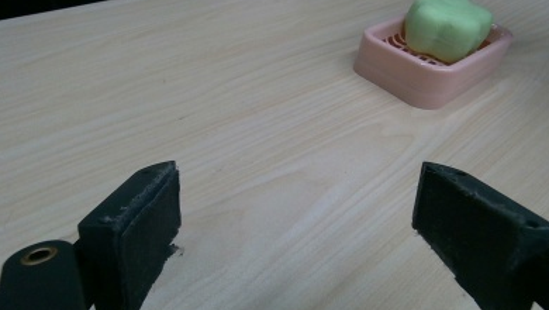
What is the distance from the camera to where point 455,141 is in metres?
0.218

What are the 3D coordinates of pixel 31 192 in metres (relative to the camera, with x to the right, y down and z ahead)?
(-0.142, 0.022, 0.175)

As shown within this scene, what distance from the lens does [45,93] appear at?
0.236 meters

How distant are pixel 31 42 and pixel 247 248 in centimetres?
29.7

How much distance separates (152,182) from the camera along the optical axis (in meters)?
0.079

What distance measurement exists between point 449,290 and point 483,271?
8.9 cm

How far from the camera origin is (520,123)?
236 millimetres

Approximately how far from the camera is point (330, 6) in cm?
37.2

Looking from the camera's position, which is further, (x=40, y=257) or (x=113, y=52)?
(x=113, y=52)

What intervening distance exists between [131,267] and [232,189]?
0.116 meters

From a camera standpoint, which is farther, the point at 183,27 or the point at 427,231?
the point at 183,27

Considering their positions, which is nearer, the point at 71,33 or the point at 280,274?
the point at 280,274

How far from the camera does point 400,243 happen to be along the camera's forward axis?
0.534 feet

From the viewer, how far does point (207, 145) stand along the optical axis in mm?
205

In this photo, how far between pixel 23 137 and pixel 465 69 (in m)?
0.321

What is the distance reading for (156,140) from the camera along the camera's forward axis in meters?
0.208

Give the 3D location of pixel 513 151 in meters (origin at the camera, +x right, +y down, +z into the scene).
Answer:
(0.166, -0.002, 0.214)

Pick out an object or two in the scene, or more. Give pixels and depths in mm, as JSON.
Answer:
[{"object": "dish", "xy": [430, 68], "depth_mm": 224}, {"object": "soap", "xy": [445, 26], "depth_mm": 241}]
